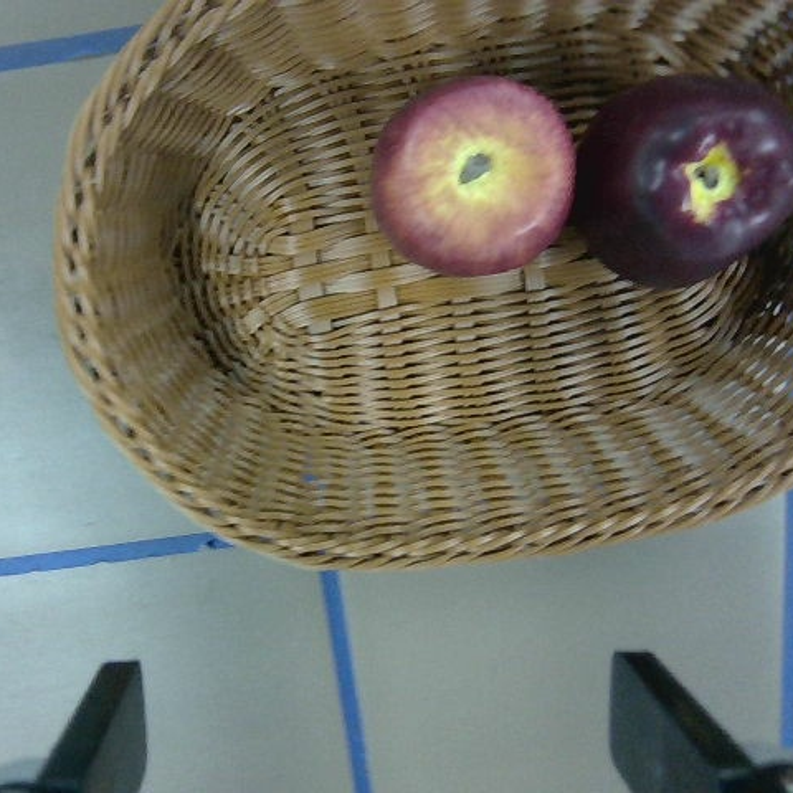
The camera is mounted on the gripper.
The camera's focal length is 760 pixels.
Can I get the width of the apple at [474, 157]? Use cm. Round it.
around 7 cm
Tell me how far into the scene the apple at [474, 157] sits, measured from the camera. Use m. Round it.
around 0.27 m
